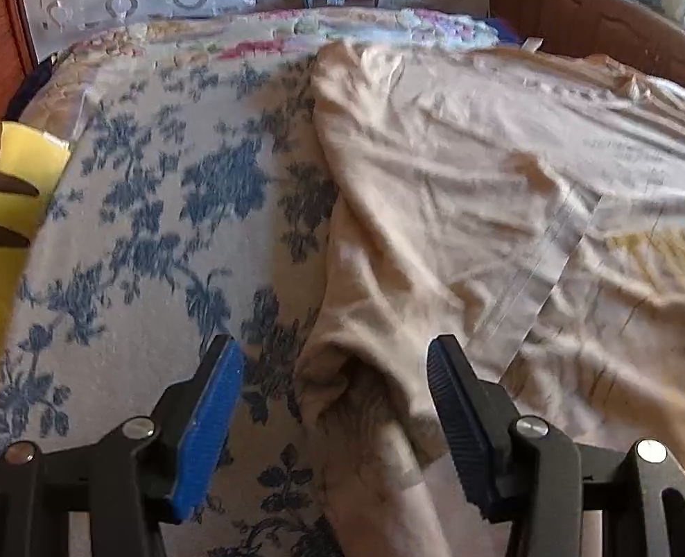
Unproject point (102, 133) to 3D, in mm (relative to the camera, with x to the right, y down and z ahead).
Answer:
(-163, -94, 242)

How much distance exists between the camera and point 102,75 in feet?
2.715

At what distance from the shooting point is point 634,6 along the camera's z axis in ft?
3.460

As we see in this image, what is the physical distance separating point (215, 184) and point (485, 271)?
141 mm

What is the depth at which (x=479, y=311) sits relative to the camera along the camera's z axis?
16.4 centimetres

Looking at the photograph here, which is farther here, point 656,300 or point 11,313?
point 656,300

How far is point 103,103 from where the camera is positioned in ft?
0.885

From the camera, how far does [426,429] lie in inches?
4.98

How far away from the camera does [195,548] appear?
110mm

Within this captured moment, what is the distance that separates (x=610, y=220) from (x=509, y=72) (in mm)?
187

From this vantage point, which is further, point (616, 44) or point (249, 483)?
point (616, 44)

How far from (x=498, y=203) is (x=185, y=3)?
196.4 centimetres

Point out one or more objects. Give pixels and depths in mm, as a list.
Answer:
- bed (173, 218): 196 mm
- cluttered wooden cabinet (617, 17): 1156 mm
- beige T-shirt (478, 191): 212 mm

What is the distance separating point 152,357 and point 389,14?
1.391 metres

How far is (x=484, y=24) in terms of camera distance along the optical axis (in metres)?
1.246

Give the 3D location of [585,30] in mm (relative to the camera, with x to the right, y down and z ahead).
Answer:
(1033, -1007, 1344)

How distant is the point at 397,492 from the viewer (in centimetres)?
11.2

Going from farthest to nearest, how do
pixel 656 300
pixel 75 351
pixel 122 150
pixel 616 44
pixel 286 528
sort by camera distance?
pixel 616 44
pixel 122 150
pixel 656 300
pixel 75 351
pixel 286 528
